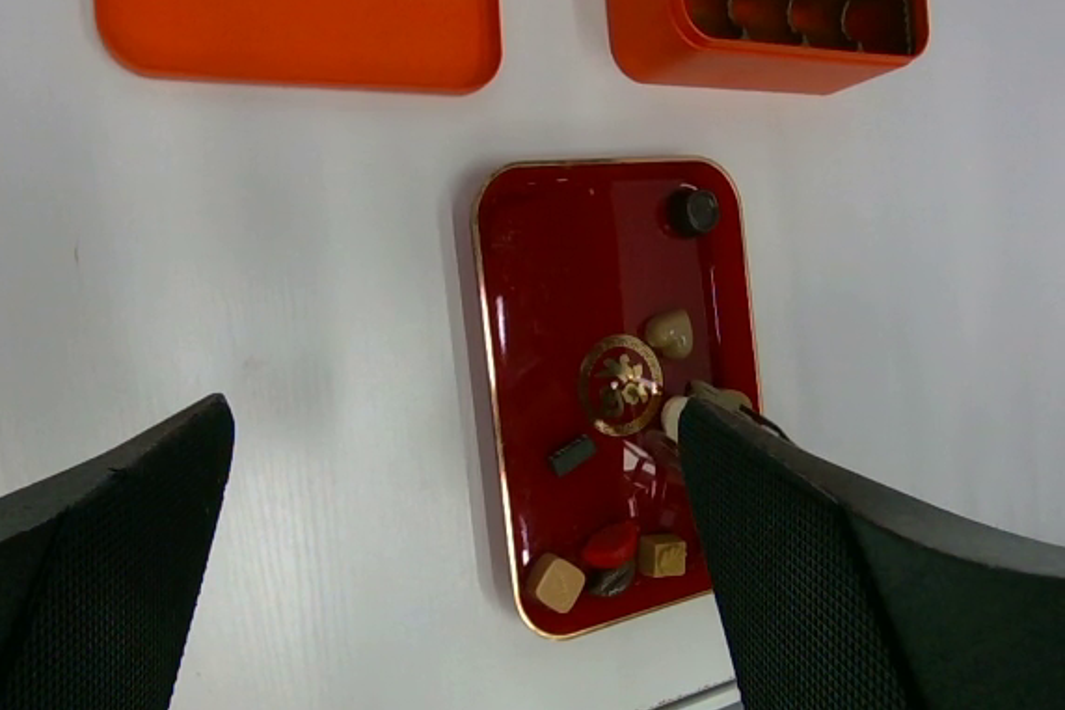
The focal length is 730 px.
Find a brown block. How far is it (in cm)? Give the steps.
Location: (661, 550)
Opposite edges: (639, 555), (686, 555)
Apparent size = 686 − 639 = 47 px
Actual size ≈ 2.6 cm
Depth = focal length × actual size / apparent size = 730 × 2.6 / 47 = 40.4 cm
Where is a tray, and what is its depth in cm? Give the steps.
Location: (583, 258)
Opposite edges: (600, 161), (647, 610)
Apparent size = √((647 − 600)² + (610 − 161)²) = 451 px
Actual size ≈ 24.0 cm
Depth = focal length × actual size / apparent size = 730 × 24.0 / 451 = 38.8 cm
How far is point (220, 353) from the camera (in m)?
0.321
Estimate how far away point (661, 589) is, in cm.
39.3
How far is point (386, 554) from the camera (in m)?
0.349
